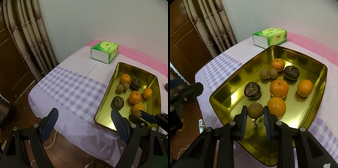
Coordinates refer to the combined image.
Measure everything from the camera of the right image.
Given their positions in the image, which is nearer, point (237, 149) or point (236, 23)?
point (237, 149)

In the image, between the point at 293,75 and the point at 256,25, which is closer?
the point at 293,75

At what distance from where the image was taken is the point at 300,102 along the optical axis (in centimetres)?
16.0

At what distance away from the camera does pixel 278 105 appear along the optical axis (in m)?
0.137

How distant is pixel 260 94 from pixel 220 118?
114mm

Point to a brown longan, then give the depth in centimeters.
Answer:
[255,110], 11.1 centimeters

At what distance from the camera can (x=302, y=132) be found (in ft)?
0.189

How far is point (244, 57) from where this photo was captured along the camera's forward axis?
321 mm

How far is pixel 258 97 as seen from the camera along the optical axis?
0.649ft

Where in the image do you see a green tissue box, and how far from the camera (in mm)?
(270, 36), 281 mm

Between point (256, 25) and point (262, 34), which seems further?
point (256, 25)

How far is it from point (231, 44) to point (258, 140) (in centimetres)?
123.4

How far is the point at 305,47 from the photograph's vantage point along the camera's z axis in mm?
301

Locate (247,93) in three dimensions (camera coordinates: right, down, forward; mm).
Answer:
(-15, 23, 187)

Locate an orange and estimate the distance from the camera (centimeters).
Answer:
(276, 107), 13.6 centimeters

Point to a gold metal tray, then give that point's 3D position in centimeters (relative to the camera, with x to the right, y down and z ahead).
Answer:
(219, 102), at (-9.1, 4.8, 19.4)

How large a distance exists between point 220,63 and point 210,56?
91.2 centimetres

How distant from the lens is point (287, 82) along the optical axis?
0.204 meters

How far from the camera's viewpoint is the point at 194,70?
1.022 meters

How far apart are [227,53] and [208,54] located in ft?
2.811

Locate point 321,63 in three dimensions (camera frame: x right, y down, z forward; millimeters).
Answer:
(181, -59, 153)
